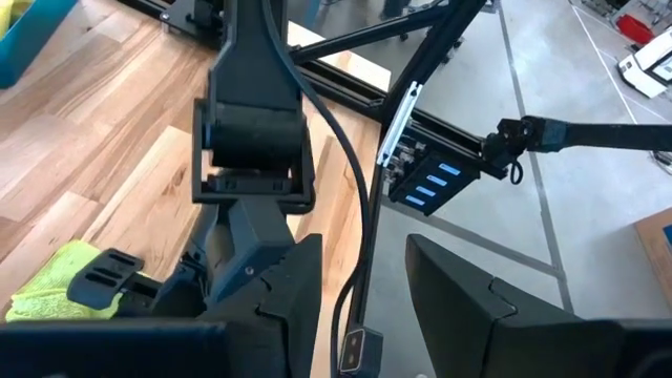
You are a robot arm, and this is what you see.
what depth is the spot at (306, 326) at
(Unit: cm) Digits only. 7.8
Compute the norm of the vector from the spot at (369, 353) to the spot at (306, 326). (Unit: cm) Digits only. 31.7
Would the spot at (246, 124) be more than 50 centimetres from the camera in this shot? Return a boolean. False
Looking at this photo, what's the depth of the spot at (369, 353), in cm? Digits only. 35.9
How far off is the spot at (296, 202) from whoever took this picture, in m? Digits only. 0.225
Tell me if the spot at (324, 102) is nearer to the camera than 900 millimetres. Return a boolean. True
